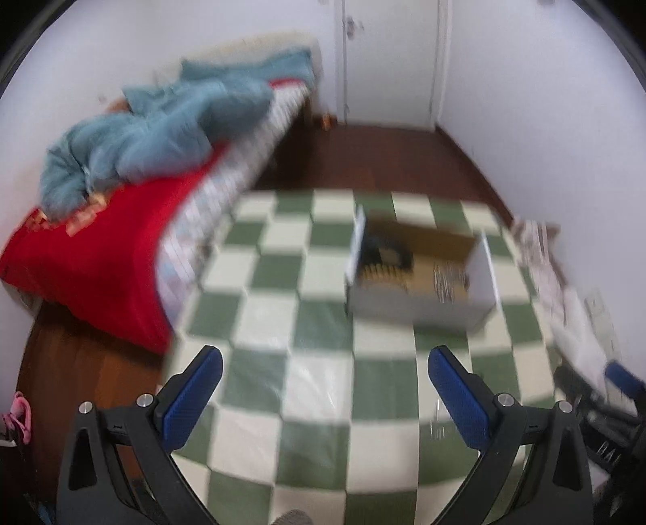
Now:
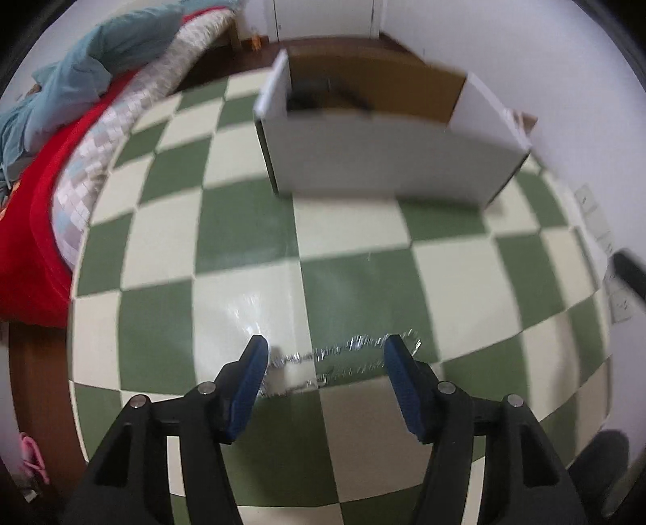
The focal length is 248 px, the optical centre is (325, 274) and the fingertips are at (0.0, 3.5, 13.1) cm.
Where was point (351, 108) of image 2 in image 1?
[398, 268]
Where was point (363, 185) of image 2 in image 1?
[396, 317]
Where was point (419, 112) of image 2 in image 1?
[443, 258]
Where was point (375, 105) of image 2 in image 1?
[414, 252]
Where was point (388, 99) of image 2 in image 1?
[423, 249]
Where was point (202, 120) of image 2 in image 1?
[295, 232]
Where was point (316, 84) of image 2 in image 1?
[379, 241]
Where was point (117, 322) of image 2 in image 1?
[228, 365]
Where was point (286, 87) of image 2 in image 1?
[361, 241]
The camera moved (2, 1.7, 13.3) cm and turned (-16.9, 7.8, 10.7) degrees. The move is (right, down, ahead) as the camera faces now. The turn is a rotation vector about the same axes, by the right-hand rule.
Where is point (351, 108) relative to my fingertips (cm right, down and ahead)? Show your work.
Match in image 1: (398, 268)
Lens distortion: too large to triangulate
Estimated depth ~ 17.8 cm
Right of the camera ~ 2.2 cm
Down from the camera ~ -14.3 cm
From the fingertips = (right, down, depth) - fingertips = (2.2, -14.3, 17.8) - (0.0, 3.5, 13.1) = (2.2, -17.8, 4.7) cm
Between the fingers? no
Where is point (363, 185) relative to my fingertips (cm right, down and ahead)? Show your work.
Match in image 1: (396, 317)
Lens distortion: too large to triangulate
Estimated depth ~ 16.5 cm
Right of the camera ~ 2.7 cm
Down from the camera ~ -6.2 cm
From the fingertips = (right, down, depth) - fingertips = (2.7, -6.2, 16.5) - (0.0, 3.5, 13.1) = (2.7, -9.7, 3.4) cm
Between the fingers? no
